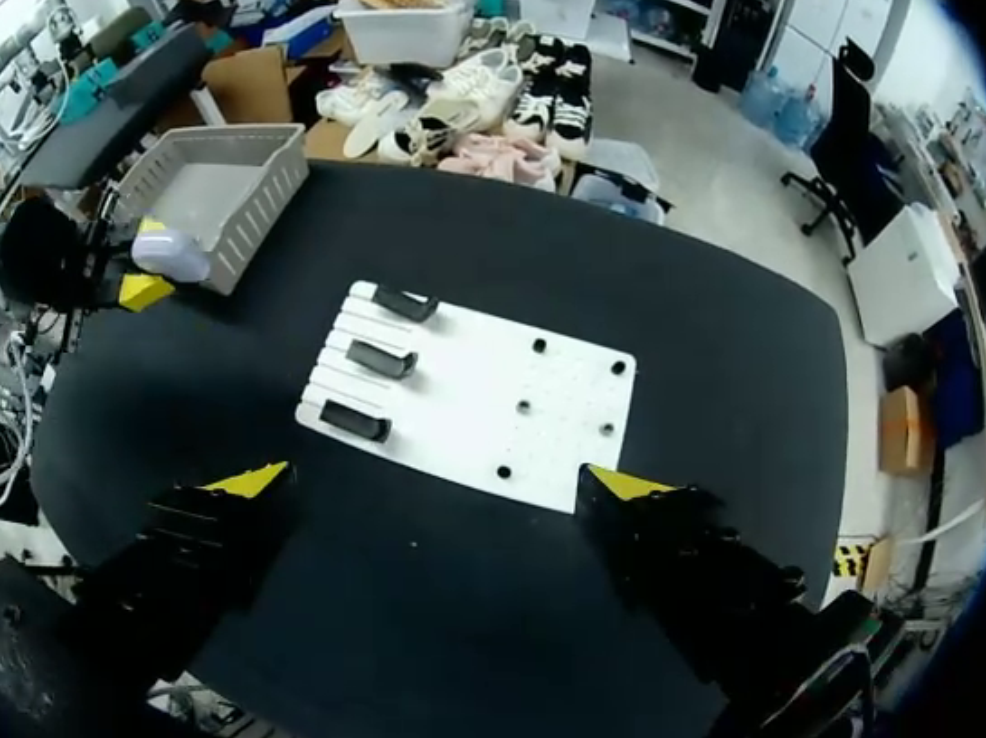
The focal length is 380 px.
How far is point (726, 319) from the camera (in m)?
0.352
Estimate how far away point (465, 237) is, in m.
0.421
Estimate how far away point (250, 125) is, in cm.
44.9
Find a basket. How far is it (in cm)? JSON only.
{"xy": [227, 183], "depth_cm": 51.1}
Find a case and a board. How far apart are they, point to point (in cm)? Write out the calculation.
Case: pixel (172, 254), depth ≈ 18.3 cm
Board: pixel (558, 420), depth ≈ 32.2 cm
Offset in the image plane ≈ 29.2 cm
Depth offset = 32.2 - 18.3 = 13.9 cm
Distance = sqrt(offset in the image plane^2 + depth offset^2) = sqrt(29.2^2 + 13.9^2) = 32.3 cm
